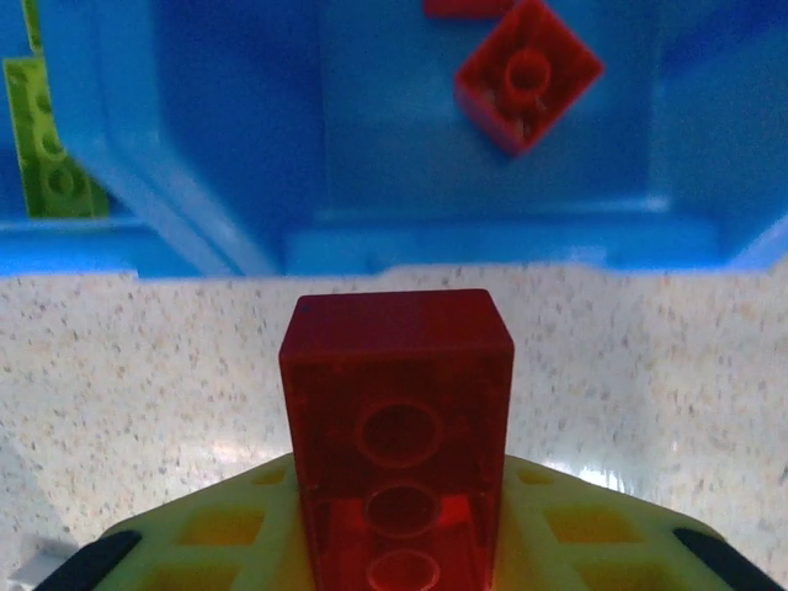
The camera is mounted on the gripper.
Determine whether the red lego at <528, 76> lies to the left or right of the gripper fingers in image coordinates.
right
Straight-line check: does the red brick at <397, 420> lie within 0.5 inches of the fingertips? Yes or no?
no
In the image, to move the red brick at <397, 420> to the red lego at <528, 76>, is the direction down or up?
up
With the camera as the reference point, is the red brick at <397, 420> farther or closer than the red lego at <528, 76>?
closer
